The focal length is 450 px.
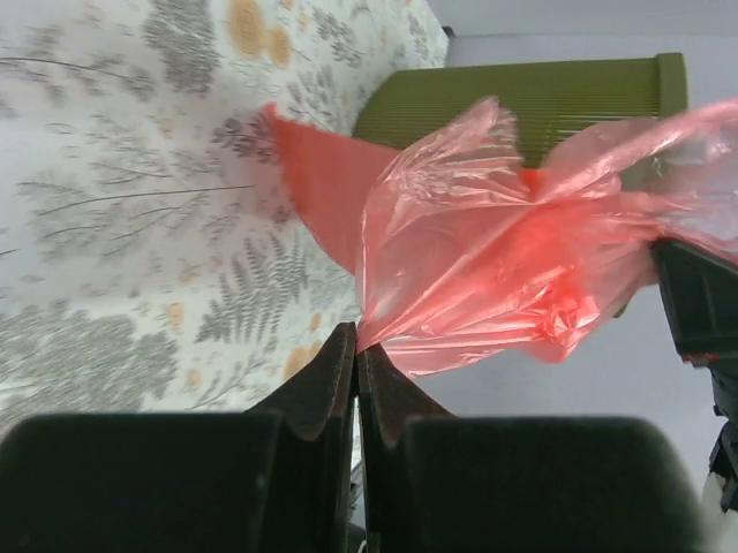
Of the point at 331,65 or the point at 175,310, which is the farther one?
the point at 331,65

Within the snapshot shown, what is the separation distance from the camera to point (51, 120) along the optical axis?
0.207 m

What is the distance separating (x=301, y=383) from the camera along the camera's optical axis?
94 mm

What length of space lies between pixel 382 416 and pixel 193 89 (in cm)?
27.0

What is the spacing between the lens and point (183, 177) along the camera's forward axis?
287 millimetres

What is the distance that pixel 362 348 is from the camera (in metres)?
0.120

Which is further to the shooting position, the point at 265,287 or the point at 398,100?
the point at 398,100

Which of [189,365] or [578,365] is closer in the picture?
[189,365]

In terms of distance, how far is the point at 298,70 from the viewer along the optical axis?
376 millimetres

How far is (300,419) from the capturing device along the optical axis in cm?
7.3

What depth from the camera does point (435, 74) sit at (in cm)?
51.7

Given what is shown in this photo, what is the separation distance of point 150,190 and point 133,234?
0.028m

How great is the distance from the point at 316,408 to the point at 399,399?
0.053 feet

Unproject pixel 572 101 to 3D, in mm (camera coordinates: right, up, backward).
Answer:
(195, 164, -411)

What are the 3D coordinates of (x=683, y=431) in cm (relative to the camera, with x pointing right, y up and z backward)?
(50.2, -23.4, -69.3)

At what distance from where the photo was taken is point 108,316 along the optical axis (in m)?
0.256

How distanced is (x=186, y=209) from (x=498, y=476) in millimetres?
296
